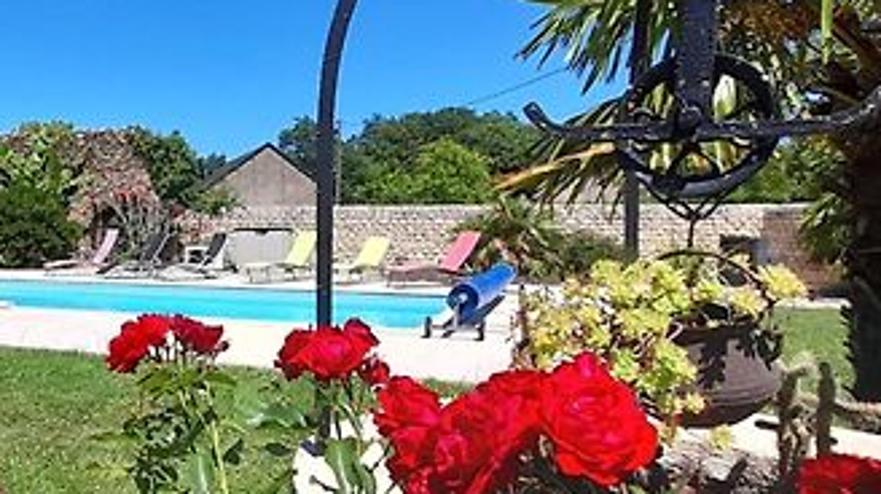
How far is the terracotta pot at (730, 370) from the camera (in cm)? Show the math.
Endpoints: (744, 327), (688, 425)
Physical size ≈ 24.7 cm
Apparent size = √((744 - 688)² + (425 - 327)²) = 113 px
Focal length ≈ 920 px
Depth = focal length × physical size / apparent size = 920 × 24.7 / 113 = 201.1 cm
